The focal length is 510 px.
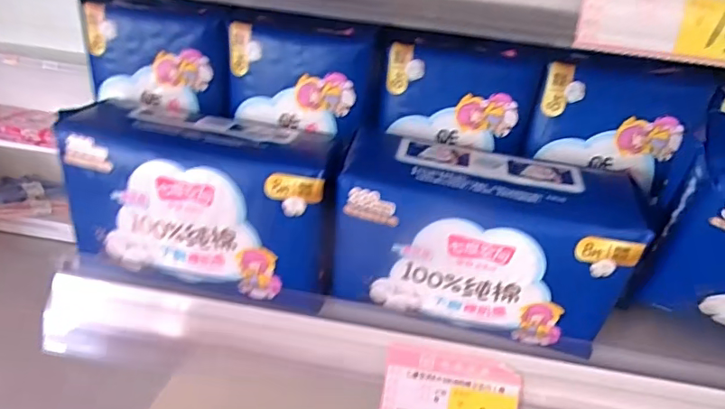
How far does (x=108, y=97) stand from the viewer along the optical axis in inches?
11.59

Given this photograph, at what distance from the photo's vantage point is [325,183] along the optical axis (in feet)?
0.769

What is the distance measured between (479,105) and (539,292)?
10.1 cm

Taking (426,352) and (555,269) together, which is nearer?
(555,269)

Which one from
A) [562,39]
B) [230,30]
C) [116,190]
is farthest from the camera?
[230,30]

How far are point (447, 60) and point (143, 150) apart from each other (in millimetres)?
159

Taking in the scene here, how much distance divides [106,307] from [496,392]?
23.2cm

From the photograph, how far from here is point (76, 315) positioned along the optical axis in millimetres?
293

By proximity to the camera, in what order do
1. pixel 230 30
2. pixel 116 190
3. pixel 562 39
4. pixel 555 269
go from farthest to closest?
pixel 230 30
pixel 116 190
pixel 555 269
pixel 562 39

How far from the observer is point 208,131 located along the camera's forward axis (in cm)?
25.5

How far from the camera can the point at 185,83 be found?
0.947 feet

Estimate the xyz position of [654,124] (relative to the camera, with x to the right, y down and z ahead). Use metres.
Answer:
(0.149, -0.041, 0.258)

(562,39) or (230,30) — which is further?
(230,30)

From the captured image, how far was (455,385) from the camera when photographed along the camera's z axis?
260mm

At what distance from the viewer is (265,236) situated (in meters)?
0.246

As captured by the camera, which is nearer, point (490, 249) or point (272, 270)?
point (490, 249)

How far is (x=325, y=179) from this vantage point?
234mm

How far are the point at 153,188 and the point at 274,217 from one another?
0.061 m

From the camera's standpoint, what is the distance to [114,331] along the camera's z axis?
31.3 centimetres

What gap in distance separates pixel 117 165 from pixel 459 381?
0.661ft

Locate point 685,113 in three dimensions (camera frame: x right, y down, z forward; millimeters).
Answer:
(162, -46, 254)

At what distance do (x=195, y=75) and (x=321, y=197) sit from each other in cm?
11.4

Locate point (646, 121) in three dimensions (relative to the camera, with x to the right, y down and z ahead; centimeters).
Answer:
(14.5, -4.2, 25.8)
